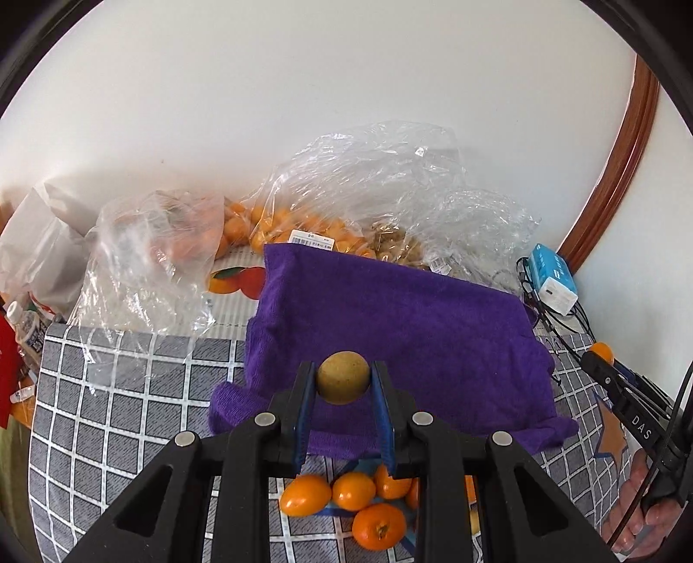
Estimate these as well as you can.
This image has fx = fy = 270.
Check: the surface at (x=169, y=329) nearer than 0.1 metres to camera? nope
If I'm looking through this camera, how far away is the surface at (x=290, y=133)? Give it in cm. The surface at (x=290, y=133) sits about 30.7 centimetres away.
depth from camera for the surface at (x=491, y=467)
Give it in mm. 56 millimetres or so.
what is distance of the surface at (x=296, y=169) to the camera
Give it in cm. It's about 30.6 centimetres away.
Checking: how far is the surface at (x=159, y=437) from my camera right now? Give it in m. Depth: 0.167 metres.
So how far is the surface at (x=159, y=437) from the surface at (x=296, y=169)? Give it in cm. Estimated: 33.1 centimetres.
